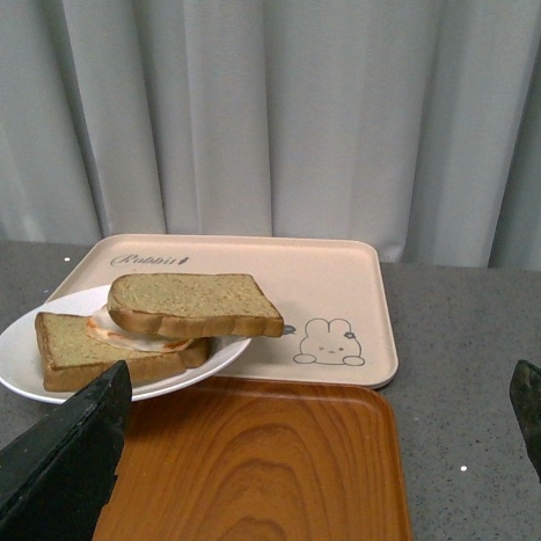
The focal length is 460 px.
With the gripper as reference, the plate seen at <14, 355> sits to the left.
